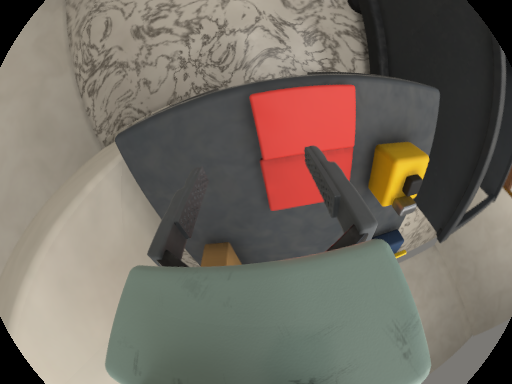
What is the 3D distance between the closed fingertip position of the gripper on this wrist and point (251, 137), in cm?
10.0

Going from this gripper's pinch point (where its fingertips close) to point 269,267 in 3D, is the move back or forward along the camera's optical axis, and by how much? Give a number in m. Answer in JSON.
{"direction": "back", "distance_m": 0.093}

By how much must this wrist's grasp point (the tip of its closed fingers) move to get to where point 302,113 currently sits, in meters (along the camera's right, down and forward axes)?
(0.055, -0.069, 0.046)

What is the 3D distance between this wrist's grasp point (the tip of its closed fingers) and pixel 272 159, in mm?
100

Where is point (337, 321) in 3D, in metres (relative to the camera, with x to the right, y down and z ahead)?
(0.017, 0.027, 0.026)

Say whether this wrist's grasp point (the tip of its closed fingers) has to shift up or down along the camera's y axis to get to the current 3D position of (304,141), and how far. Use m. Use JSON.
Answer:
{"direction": "up", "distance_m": 0.041}

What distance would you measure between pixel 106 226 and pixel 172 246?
321 millimetres

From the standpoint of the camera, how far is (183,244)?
0.298 ft

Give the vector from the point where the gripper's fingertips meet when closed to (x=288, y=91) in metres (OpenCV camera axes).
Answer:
(0.037, -0.088, 0.030)

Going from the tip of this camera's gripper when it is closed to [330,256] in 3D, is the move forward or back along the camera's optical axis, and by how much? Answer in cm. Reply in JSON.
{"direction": "back", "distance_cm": 9.4}

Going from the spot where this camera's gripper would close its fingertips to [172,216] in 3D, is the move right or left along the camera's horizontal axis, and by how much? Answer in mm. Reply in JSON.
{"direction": "left", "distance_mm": 45}

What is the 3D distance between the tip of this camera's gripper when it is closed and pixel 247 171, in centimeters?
12.0

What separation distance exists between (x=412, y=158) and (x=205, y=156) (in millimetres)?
305

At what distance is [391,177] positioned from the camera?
19.3 centimetres

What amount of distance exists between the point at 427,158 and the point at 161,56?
1.225 metres

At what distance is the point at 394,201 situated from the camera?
21.0 cm

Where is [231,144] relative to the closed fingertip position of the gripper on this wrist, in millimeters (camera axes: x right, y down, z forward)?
(-32, -43, 92)

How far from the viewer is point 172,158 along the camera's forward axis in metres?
0.234

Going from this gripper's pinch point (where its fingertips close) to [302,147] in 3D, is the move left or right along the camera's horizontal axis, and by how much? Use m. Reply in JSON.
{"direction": "right", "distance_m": 0.060}

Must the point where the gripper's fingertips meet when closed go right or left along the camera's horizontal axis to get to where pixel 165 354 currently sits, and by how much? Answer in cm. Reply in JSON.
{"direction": "left", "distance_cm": 2.0}
